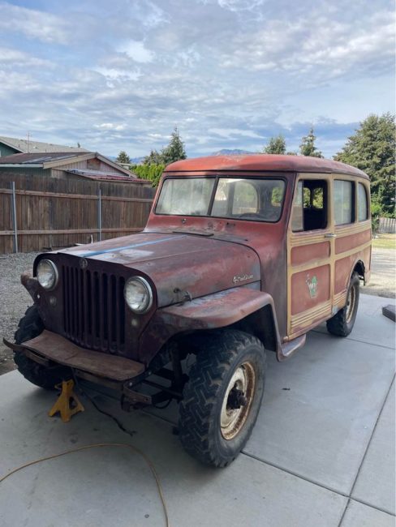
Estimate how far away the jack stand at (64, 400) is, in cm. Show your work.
Opposite edges: (71, 379), (54, 416)
Physical size ≈ 30.7 cm
Size in the image = √((71 − 54)² + (416 − 379)²) = 41 px
Focal length ≈ 400 px
Distance = focal length × physical size ÷ size in the image = 400 × 30.7 ÷ 41 = 299.5 cm
